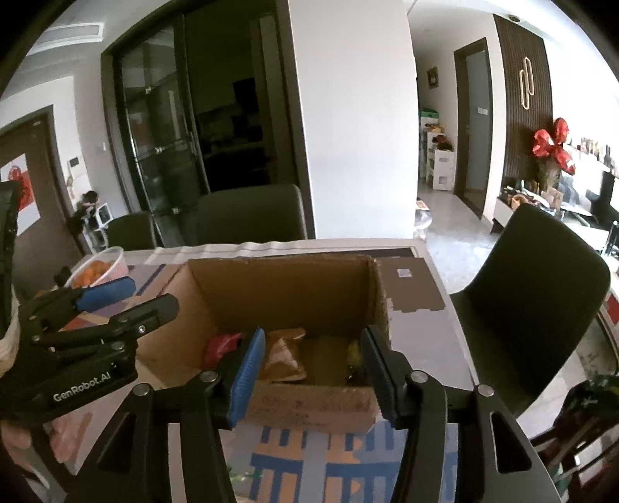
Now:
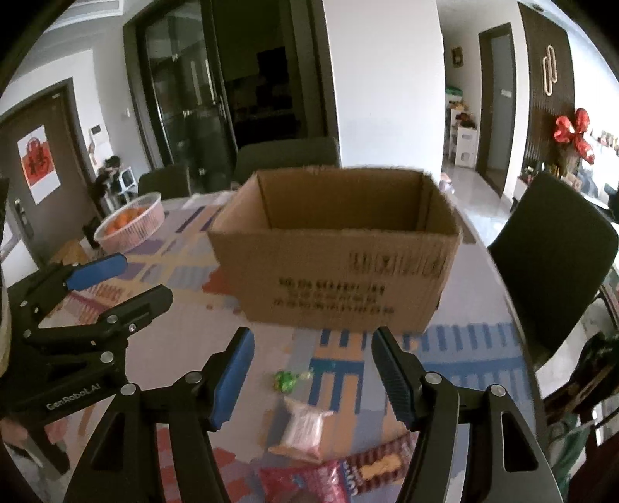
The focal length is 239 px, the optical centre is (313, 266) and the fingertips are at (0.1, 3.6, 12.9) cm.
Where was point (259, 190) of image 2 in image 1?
[194, 280]
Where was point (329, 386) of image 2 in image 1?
[268, 483]
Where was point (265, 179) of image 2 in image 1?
[198, 271]
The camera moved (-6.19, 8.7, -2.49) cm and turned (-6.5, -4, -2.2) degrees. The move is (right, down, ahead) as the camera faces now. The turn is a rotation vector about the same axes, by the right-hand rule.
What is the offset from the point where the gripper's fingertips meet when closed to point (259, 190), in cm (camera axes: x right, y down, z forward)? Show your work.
Same point in image 1: (194, 280)
Lens distortion: too large to triangulate
Depth ~ 32.5 cm
Right of the camera ~ -7.7 cm
Down from the camera ~ -10.9 cm
Offset = (right, down, depth) - fingertips = (-7.7, -10.9, 32.5) - (0.1, 3.6, 12.9) = (-7.8, -14.5, 19.6) cm
Between the fingers? no
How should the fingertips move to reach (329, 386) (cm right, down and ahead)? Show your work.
Same point in image 1: (268, 483)
Lens distortion: too large to triangulate
Depth ~ 23.6 cm
Right of the camera ~ 1.8 cm
Down from the camera ~ 13.0 cm
Offset = (right, down, depth) - fingertips = (1.8, 13.0, 23.6) - (0.1, 3.6, 12.9) = (1.7, 9.4, 10.7) cm
Between the fingers? no
